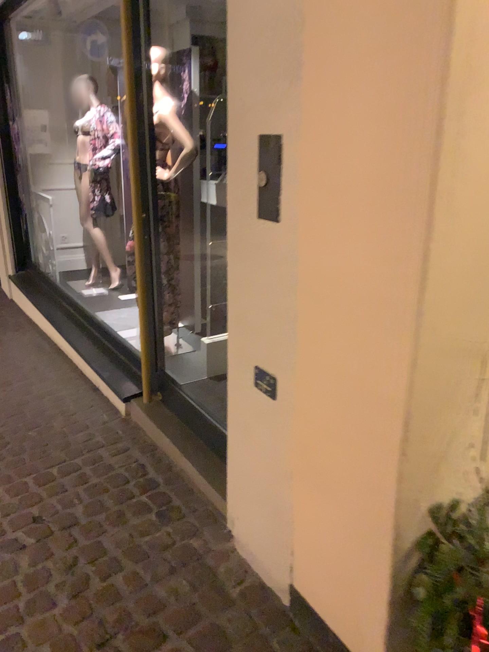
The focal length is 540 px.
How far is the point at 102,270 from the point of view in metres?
4.80

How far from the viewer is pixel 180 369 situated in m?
3.13

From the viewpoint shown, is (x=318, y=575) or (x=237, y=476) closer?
(x=318, y=575)

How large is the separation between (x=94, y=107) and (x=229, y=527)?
12.1 ft

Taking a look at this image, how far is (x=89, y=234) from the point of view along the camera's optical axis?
4773 mm

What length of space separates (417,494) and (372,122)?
0.75m

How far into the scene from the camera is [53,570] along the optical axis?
1819 mm

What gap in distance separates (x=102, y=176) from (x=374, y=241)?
13.0ft

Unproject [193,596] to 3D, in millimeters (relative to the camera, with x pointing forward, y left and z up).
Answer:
(1691, 156, -869)

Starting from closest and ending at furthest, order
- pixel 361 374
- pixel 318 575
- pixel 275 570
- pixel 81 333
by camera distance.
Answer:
pixel 361 374
pixel 318 575
pixel 275 570
pixel 81 333

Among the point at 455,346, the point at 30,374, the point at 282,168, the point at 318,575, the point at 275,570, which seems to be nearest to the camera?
the point at 455,346

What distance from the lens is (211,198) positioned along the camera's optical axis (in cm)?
246

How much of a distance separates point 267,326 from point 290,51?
0.69m

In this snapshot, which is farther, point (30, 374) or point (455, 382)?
point (30, 374)

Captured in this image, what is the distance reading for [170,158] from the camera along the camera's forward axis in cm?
239

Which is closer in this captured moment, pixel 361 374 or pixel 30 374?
pixel 361 374

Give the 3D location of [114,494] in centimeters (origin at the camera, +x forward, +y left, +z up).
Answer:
(221, 53, -72)

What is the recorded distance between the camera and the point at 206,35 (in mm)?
2248

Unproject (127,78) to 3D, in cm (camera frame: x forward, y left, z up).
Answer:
(224, 48, 100)

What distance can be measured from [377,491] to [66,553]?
1242 mm

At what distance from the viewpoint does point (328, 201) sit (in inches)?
45.6

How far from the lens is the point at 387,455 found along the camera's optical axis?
1134 millimetres

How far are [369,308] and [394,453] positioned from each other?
0.30 meters
